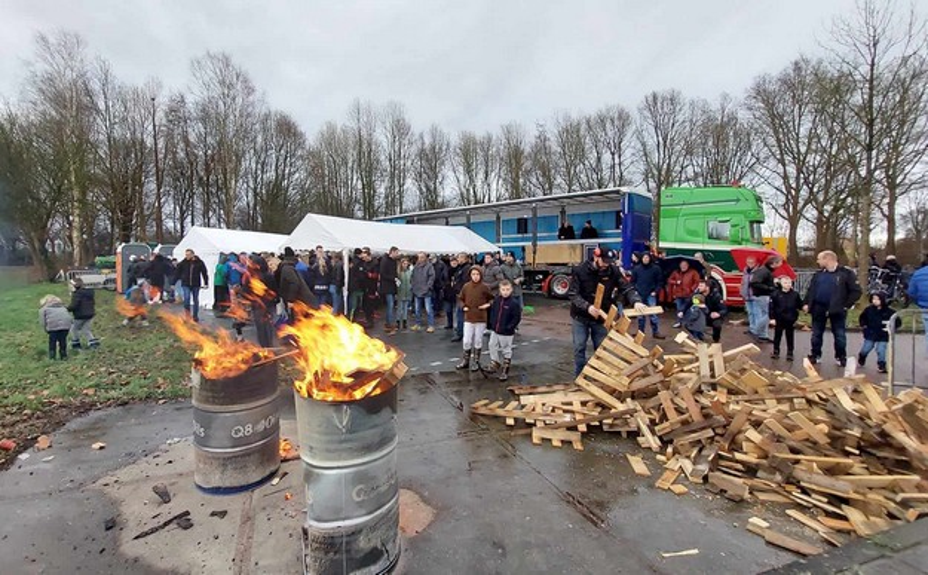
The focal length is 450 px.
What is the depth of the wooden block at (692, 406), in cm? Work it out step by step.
Endpoints: (682, 386), (700, 421)
True size ≈ 40.2 cm
Apparent size = sqrt((700 - 682)^2 + (421 - 386)^2) = 39 px
Distance = focal length * true size / apparent size = 450 * 40.2 / 39 = 463.8 cm
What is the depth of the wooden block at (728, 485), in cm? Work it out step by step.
Endpoints: (707, 479), (749, 494)
True size ≈ 36.0 cm
Apparent size = sqrt((749 - 707)^2 + (494 - 479)^2) = 45 px
Distance = focal length * true size / apparent size = 450 * 36.0 / 45 = 360.0 cm
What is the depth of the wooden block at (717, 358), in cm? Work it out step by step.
Endpoints: (714, 343), (719, 377)
True size ≈ 39.6 cm
Apparent size = sqrt((719 - 714)^2 + (377 - 343)^2) = 34 px
Distance = focal length * true size / apparent size = 450 * 39.6 / 34 = 524.1 cm
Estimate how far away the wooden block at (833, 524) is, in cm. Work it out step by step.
Endpoints: (818, 520), (854, 528)
True size ≈ 25.4 cm
Apparent size = sqrt((854 - 818)^2 + (528 - 520)^2) = 37 px
Distance = focal length * true size / apparent size = 450 * 25.4 / 37 = 308.9 cm
